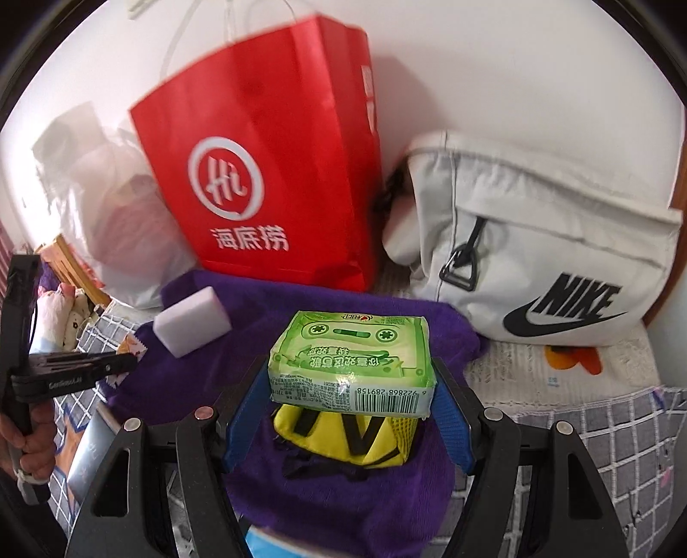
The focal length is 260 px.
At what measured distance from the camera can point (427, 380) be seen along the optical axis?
0.09 m

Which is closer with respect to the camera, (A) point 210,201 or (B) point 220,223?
(A) point 210,201

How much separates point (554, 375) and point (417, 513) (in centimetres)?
18.3

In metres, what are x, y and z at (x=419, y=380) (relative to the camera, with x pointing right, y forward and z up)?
(0.026, 0.093, -0.033)

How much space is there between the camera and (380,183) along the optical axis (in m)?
0.26

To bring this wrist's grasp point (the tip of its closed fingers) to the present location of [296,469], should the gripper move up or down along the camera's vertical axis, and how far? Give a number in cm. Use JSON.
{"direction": "down", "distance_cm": 9.2}

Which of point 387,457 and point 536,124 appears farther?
point 536,124

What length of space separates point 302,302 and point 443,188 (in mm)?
172

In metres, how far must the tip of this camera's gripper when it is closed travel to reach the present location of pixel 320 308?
0.14

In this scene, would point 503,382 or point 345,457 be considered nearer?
point 345,457

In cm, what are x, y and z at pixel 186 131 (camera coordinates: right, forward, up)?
(-14.2, 16.8, 14.1)

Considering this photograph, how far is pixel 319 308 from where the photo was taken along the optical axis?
0.864ft

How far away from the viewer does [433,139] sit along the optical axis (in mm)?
167

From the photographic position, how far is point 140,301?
29.7 centimetres

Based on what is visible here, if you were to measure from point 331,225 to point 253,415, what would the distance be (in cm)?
16.7

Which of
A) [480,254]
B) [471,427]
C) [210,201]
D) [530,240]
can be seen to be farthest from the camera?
[210,201]

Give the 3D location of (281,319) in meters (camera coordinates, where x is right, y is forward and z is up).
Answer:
(-0.073, 0.277, -0.030)

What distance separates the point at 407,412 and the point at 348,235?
0.16 metres

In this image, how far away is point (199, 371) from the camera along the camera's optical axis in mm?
243

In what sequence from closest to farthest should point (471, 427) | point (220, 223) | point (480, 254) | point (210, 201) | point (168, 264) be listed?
1. point (471, 427)
2. point (480, 254)
3. point (210, 201)
4. point (220, 223)
5. point (168, 264)

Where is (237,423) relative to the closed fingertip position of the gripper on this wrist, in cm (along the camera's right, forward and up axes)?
(-3.5, -6.1, -0.3)

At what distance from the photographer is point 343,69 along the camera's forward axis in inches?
5.53

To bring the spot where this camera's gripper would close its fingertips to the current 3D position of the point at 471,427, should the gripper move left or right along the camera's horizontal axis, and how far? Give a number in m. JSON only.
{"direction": "right", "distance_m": 0.035}

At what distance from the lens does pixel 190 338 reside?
24.9 cm

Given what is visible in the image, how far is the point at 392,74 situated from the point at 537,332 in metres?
0.29

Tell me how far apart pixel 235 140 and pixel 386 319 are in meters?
0.18

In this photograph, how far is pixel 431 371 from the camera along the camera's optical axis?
9.8 cm
